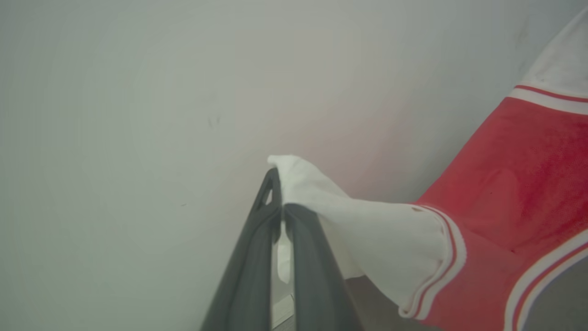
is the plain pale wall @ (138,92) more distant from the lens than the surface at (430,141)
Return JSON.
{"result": false}

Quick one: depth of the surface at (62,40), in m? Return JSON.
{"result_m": 0.239}

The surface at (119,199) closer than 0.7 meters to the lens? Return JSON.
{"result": true}

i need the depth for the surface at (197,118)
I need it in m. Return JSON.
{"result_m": 0.318}

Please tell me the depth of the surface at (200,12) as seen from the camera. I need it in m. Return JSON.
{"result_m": 0.268}

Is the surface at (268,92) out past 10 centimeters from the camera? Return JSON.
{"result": true}

